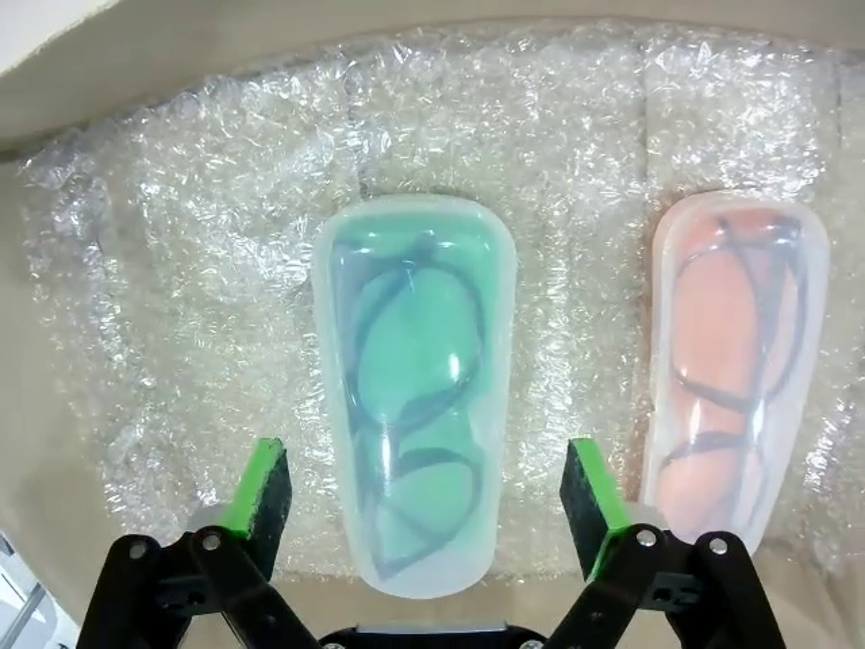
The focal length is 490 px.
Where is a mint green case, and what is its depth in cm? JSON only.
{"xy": [412, 338], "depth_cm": 15.6}
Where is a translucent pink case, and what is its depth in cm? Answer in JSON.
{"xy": [735, 379], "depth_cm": 14.6}
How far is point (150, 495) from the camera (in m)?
0.192
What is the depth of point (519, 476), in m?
0.197
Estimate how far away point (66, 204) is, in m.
0.148
